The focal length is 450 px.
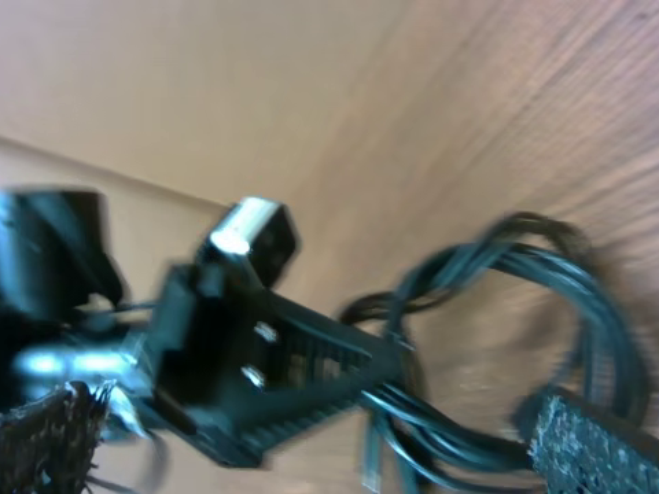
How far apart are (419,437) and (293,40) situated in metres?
0.564

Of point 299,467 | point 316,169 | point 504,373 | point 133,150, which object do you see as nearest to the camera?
point 504,373

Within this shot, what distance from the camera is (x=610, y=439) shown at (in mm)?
72

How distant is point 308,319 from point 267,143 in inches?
25.07

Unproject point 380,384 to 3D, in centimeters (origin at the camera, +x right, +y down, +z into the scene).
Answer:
(2.2, 5.9, 19.0)

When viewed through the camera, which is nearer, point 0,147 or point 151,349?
point 151,349

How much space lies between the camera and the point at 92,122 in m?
0.773

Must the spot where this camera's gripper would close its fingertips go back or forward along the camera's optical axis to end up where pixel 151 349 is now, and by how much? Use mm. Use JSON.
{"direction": "forward", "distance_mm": 82}

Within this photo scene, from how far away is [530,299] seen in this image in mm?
274

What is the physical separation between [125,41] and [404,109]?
1.377 ft

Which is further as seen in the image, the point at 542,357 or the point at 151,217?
the point at 151,217

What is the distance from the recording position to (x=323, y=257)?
61.9cm

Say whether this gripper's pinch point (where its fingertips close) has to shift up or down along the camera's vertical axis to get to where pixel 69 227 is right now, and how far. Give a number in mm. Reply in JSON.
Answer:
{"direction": "up", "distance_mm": 44}

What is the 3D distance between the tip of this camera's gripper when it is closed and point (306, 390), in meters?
0.095

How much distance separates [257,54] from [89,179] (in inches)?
19.87

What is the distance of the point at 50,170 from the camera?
2.925 ft

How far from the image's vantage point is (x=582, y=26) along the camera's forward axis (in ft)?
0.936

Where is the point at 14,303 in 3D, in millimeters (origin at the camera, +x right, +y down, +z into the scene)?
(-148, 27, 206)

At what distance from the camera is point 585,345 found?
8.97 inches

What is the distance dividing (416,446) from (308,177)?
625 mm

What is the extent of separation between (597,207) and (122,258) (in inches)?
34.85

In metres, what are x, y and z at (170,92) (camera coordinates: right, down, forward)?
(-0.253, -0.247, 0.705)

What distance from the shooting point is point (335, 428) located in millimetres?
469

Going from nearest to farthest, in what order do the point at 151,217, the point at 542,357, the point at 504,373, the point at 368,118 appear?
the point at 542,357, the point at 504,373, the point at 368,118, the point at 151,217

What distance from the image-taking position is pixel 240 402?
0.180 meters

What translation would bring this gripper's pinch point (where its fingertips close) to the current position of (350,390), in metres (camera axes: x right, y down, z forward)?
(0.010, 0.026, 0.093)

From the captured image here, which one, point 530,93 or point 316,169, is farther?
point 316,169
